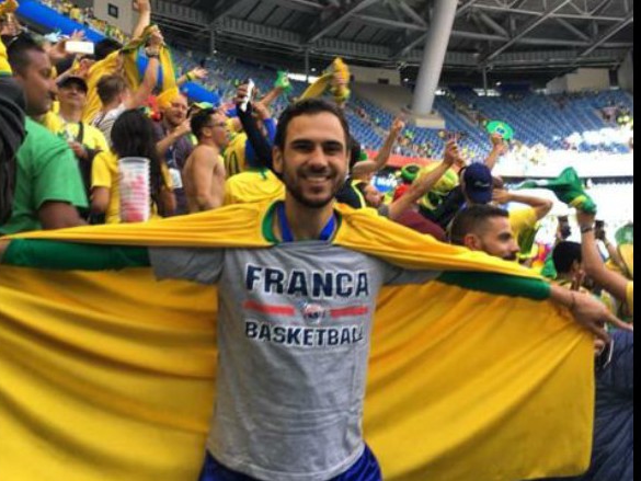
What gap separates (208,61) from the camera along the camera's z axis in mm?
26919

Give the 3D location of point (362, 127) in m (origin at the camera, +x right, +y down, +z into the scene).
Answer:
(1.78, -4.84, 29.45)

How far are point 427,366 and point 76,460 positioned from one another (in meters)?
1.38

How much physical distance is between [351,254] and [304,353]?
0.37 meters

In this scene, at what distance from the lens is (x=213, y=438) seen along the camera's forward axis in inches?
89.9

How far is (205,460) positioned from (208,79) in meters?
23.1

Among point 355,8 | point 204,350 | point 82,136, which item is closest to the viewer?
point 204,350

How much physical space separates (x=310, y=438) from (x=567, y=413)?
1.29 m

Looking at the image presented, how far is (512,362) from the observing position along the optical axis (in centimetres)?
288

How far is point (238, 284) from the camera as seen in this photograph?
2.17 m

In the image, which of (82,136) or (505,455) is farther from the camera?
(82,136)

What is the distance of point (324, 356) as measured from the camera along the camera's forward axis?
2141mm

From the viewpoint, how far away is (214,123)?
4.24 m

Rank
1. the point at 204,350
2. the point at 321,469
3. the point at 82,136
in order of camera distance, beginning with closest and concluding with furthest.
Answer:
the point at 321,469 → the point at 204,350 → the point at 82,136

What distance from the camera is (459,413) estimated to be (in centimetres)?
282

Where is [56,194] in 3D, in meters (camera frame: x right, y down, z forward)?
(-0.87, -0.15, 2.25)

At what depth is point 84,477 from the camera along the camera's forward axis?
2.28 m

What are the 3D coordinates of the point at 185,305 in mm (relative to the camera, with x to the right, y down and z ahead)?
(-484, 232, 2463)

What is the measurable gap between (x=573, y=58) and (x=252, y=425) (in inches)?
1405

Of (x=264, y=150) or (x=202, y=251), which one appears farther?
(x=264, y=150)

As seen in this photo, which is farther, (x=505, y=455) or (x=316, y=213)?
(x=505, y=455)

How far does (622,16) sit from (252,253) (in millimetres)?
33284

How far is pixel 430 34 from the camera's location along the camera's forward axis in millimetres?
27176
